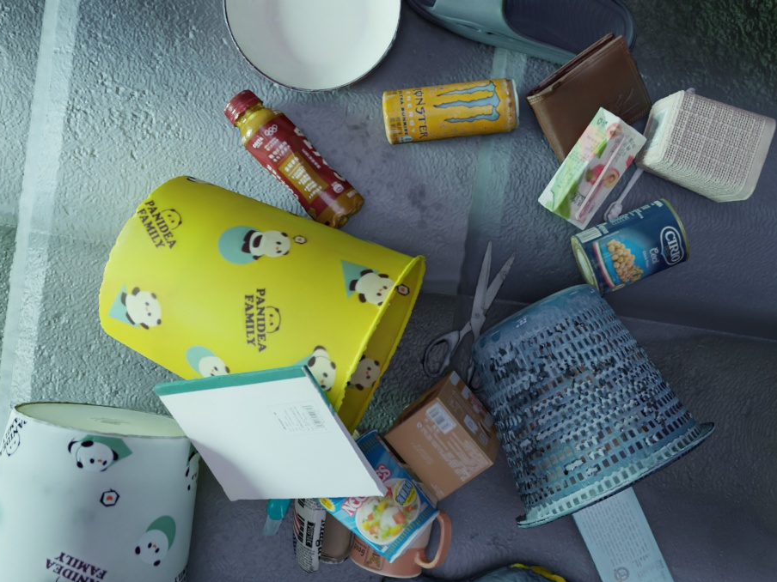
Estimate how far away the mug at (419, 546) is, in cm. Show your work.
Opposite edges: (349, 557), (451, 528)
True size ~ 11.7 cm
Size in pixels = sqrt((451 - 349)**2 + (557 - 528)**2) = 106 px
Focal length ~ 790 px
Distance from the camera = focal length * true size / size in pixels = 790 * 11.7 / 106 = 87.2 cm
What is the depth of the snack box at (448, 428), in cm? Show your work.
Opposite edges: (416, 399), (477, 475)
True size ~ 10.7 cm
Size in pixels = sqrt((477 - 416)**2 + (475 - 399)**2) = 97 px
Distance from the camera = focal length * true size / size in pixels = 790 * 10.7 / 97 = 87.1 cm
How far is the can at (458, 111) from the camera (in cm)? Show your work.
Opposite edges: (383, 118), (518, 103)
True size ~ 14.9 cm
Size in pixels = sqrt((518 - 383)**2 + (118 - 103)**2) = 136 px
Distance from the camera = focal length * true size / size in pixels = 790 * 14.9 / 136 = 86.6 cm
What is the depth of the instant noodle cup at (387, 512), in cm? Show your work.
Opposite edges: (356, 441), (437, 516)
True size ~ 11.2 cm
Size in pixels = sqrt((437 - 356)**2 + (516 - 441)**2) = 110 px
Distance from the camera = focal length * true size / size in pixels = 790 * 11.2 / 110 = 80.4 cm
